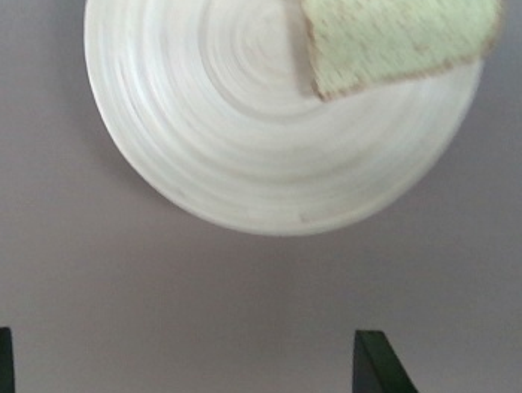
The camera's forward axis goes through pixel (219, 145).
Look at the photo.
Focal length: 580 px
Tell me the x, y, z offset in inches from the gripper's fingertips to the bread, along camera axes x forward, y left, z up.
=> (10.4, -5.7, 6.6)
